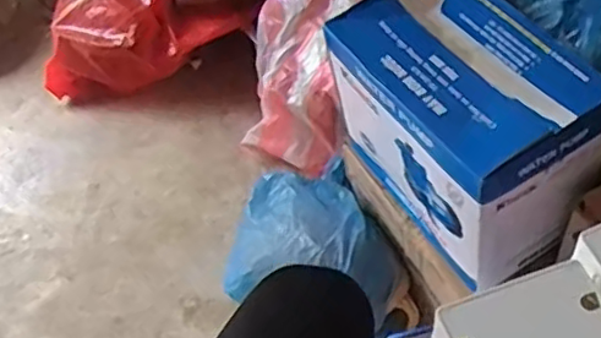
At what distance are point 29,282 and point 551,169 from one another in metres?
0.976

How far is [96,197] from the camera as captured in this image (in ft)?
4.666

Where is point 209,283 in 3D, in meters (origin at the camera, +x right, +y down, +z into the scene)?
(-0.153, 0.195, 1.252)

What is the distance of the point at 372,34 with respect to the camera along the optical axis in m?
0.883

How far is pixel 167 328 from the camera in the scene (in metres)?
1.213

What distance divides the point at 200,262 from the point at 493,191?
695mm

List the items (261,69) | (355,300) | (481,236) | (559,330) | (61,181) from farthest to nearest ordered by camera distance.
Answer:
1. (61,181)
2. (261,69)
3. (481,236)
4. (355,300)
5. (559,330)

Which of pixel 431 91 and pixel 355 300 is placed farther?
pixel 431 91

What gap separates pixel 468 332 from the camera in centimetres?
44.7

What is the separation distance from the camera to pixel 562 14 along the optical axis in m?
0.938

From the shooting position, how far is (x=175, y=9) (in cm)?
141.2

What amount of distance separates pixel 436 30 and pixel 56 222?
0.910 metres

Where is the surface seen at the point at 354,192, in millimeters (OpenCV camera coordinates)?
(89, 39, 1170)

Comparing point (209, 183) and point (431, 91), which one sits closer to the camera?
point (431, 91)

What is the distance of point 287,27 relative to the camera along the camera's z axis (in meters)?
1.247

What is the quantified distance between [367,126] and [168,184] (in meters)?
0.527

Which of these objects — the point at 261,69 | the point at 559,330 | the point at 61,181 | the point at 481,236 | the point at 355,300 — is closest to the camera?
the point at 559,330

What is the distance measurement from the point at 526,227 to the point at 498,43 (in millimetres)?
222

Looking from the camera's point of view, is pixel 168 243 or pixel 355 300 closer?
pixel 355 300

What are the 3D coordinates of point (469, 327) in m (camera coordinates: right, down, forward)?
(0.106, 0.099, 0.449)

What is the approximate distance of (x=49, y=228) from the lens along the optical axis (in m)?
1.380

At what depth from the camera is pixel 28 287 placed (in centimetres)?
134.5

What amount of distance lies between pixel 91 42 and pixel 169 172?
32.9 cm
